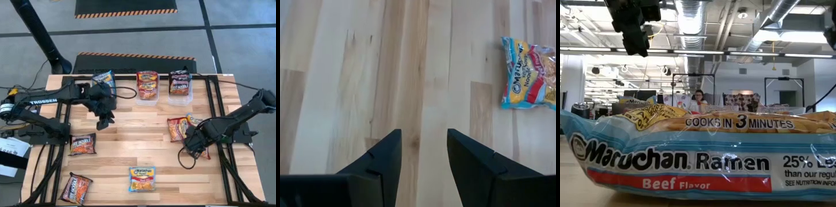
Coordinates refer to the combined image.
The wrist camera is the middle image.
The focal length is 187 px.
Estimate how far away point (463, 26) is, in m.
0.353
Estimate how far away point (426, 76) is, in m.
0.315
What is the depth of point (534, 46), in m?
0.349
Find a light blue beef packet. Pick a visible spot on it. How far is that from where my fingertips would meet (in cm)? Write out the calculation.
Where the fingertips would meet: pixel (424, 137), depth ≈ 11.0 cm
Light blue beef packet: pixel (530, 73), depth ≈ 33.4 cm
Ahead = object depth − fingertip depth = 33.4 − 11.0 = 22.4 cm
Right of the fingertips ≈ 21.4 cm
Down from the fingertips ≈ -7.7 cm
Total distance = √(ahead² + right² + down²) = √(22.4² + 21.4² + (-7.7)²) = 31.9 cm
